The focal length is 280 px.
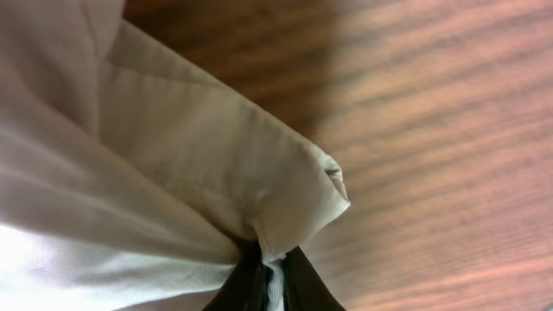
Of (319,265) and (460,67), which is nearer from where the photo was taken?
(460,67)

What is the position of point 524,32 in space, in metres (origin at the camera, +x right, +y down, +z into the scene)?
(0.068, -0.033, 0.076)

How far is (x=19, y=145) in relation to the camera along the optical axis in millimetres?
67

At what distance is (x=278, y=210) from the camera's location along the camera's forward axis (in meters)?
0.088

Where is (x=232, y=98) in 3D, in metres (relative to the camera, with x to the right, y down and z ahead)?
(-0.011, -0.014, 0.072)

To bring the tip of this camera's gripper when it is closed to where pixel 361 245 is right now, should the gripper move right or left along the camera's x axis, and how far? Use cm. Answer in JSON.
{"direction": "right", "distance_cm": 3.3}

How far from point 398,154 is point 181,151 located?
6.5cm

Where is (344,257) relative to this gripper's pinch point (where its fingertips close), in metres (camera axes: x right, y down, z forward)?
(0.027, 0.004, 0.012)

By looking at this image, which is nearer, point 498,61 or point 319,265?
point 498,61

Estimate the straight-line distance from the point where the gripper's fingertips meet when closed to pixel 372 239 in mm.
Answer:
38

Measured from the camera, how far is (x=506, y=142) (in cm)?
9.2

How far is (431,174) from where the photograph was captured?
94mm

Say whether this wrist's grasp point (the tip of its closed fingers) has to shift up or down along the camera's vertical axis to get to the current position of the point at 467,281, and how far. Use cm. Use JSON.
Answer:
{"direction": "down", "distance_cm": 2.2}

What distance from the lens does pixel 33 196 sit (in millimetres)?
73

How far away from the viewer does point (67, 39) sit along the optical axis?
0.061m

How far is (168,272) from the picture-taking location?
9.4cm

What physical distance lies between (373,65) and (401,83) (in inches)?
0.41

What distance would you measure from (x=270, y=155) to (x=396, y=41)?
0.045 meters

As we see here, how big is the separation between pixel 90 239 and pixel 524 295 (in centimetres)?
19.1

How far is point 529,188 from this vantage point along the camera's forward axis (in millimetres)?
104

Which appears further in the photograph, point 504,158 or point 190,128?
point 504,158

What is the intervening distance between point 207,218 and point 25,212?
48 millimetres

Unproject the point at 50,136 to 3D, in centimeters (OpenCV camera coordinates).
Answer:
(-5.4, -0.4, 6.7)

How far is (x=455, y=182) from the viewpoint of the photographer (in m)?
0.097
